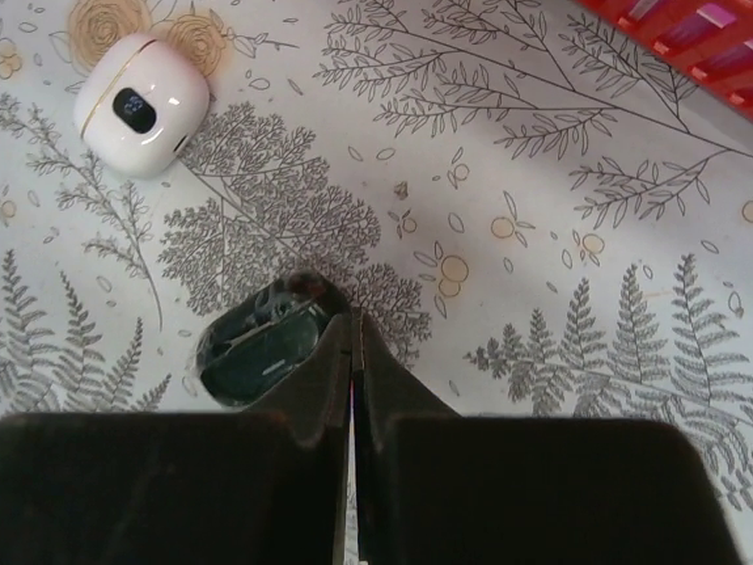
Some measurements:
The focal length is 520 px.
What is the depth value of the white charging case in inches? Round it. around 8 inches
In this image, is the white charging case narrower than 0.8 inches? no
